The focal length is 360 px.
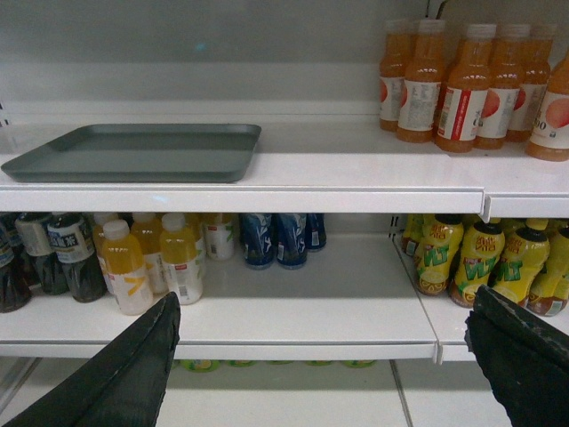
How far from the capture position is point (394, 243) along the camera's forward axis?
89.7 cm

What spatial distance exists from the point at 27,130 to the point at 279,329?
666mm

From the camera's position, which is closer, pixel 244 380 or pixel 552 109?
pixel 552 109

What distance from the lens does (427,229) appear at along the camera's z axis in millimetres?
684

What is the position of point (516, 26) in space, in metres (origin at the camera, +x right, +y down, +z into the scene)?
(0.358, -0.307, 0.561)

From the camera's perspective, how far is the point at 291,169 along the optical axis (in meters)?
0.537

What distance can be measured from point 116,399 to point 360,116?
2.536 feet

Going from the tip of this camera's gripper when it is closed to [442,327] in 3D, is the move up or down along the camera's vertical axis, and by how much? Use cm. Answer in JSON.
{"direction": "down", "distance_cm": 18.0}

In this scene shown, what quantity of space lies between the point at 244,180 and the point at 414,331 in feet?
1.374

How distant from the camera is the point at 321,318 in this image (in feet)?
2.224

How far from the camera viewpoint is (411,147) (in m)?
0.632

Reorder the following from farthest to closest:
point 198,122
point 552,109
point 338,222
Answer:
point 338,222, point 198,122, point 552,109

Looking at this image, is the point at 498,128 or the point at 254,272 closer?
the point at 498,128

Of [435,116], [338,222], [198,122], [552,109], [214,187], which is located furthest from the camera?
[338,222]

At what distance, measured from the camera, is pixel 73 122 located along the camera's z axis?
2.559ft

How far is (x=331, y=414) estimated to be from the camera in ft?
2.548

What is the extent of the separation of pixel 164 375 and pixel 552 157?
27.16 inches

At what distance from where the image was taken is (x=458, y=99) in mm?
581

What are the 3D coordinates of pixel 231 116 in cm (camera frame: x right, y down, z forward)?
(-12.9, -22.3, 77.3)

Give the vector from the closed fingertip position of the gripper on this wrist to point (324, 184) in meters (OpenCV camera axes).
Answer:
(0.036, -0.070, 0.387)

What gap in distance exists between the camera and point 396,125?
0.701 metres

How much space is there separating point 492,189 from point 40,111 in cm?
90.1

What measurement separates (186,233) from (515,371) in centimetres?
61.5

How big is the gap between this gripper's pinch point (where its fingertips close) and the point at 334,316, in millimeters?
609

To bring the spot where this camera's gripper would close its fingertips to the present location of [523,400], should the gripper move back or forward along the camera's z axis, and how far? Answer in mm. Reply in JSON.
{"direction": "back", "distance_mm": 22}

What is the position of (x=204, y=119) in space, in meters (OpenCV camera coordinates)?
(-0.189, -0.218, 0.776)

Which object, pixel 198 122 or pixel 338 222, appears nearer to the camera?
pixel 198 122
